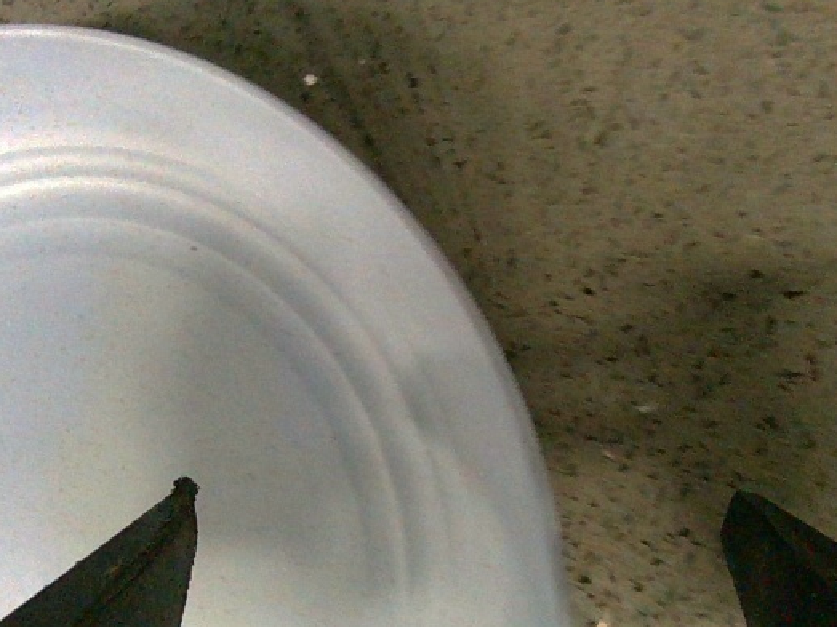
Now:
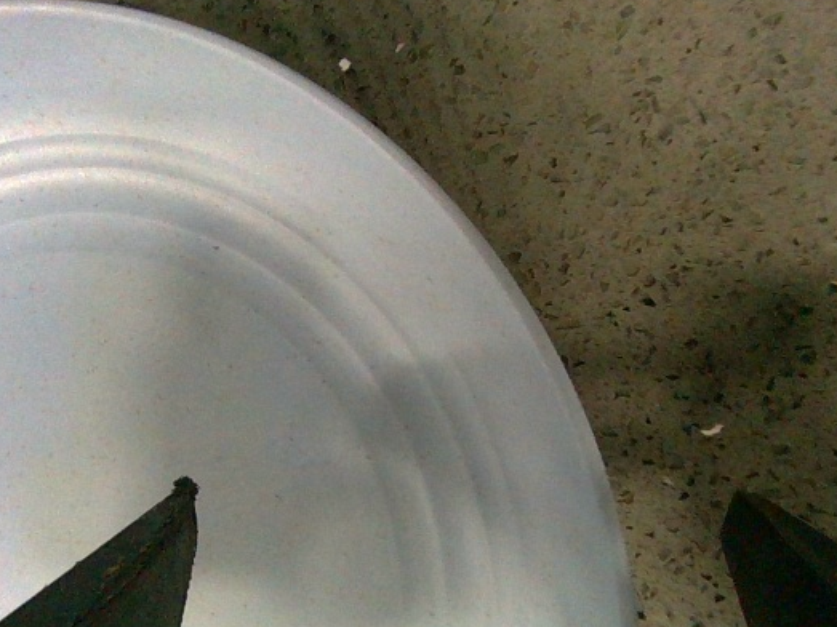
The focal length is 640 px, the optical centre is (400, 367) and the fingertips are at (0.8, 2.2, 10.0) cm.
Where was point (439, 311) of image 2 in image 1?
[395, 303]
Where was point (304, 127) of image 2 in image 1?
[273, 140]
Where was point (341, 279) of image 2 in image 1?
[310, 276]
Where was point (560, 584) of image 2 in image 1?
[505, 558]
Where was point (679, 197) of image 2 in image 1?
[613, 195]
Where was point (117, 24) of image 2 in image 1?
[102, 47]
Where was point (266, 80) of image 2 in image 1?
[238, 98]
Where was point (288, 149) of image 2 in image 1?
[258, 159]
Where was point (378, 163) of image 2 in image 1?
[337, 168]
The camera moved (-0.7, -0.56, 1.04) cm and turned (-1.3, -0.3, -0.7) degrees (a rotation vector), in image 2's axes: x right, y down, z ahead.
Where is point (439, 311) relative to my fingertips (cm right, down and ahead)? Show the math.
Match in image 1: (395, 303)
Lens distortion: small
With the camera's turn undone = (395, 303) rotated by (1.3, 0.3, 0.7) degrees = (399, 288)
Parallax in x = 399 - 439 = -40 px
Pixels from centre = 399 - 400 = -1 px
Depth = (focal length * move right - pixels from centre * move ahead) / parallax = (640 * (-0.7) - (-1) * 1.04) / (-40) = (-448 - (-1.04)) / (-40) = -446.96 / (-40) = 11.2 cm
Right of the camera = (x - centre x) * depth / focal length = (439 - 400) * 11.2 / 640 = 0.7 cm
Down from the camera = (y - centre y) * depth / focal length = (311 - 367) * 11.2 / 640 = -1.0 cm
Offset = (right, down, depth) - fingertips = (0.7, -1.0, 11.2) - (0.8, 2.2, 10.0) = (-0.1, -3.2, 1.2) cm
Between the fingers? no
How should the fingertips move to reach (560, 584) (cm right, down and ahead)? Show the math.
Match in image 1: (505, 558)
Lens distortion: small
With the camera's turn undone = (505, 558) rotated by (1.3, 0.3, 0.7) degrees = (506, 544)
Parallax in x = 506 - 560 = -54 px
Pixels from centre = 506 - 400 = 106 px
Depth = (focal length * move right - pixels from centre * move ahead) / parallax = (640 * (-0.7) - 106 * 1.04) / (-54) = (-448 - 110.24) / (-54) = -558.24 / (-54) = 10.3 cm
Right of the camera = (x - centre x) * depth / focal length = (560 - 400) * 10.3 / 640 = 2.6 cm
Down from the camera = (y - centre y) * depth / focal length = (584 - 367) * 10.3 / 640 = 3.5 cm
Offset = (right, down, depth) - fingertips = (2.6, 3.5, 10.3) - (0.8, 2.2, 10.0) = (1.8, 1.3, 0.3) cm
Between the fingers? maybe
